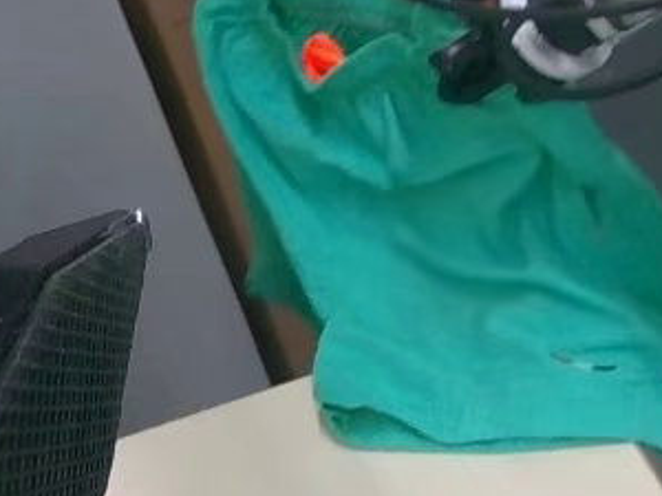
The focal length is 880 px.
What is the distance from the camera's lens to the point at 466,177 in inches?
19.99

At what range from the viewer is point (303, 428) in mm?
527

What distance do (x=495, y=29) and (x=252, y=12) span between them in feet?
0.579

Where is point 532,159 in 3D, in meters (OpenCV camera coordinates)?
(0.116, -0.051, 0.491)

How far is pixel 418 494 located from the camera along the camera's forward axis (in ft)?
1.513

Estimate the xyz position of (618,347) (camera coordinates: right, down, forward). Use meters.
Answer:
(0.156, 0.054, 0.471)

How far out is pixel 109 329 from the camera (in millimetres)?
88

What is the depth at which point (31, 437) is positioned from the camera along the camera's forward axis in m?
0.072

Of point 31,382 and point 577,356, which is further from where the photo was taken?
point 577,356

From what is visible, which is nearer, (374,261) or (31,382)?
(31,382)

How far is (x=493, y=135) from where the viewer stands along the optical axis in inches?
19.45

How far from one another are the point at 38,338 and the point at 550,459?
0.417 m

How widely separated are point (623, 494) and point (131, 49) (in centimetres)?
51.7

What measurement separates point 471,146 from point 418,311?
0.101 metres

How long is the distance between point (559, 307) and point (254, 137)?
0.210 m

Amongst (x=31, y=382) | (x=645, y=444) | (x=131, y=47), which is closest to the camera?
(x=31, y=382)

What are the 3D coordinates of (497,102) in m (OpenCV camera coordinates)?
(0.096, -0.084, 0.489)

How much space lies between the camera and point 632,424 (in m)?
0.445

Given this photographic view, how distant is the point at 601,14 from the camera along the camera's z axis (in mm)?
355

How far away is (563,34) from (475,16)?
0.144ft

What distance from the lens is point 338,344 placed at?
0.513 m

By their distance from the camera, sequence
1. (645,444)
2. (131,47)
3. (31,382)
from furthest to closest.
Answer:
1. (131,47)
2. (645,444)
3. (31,382)
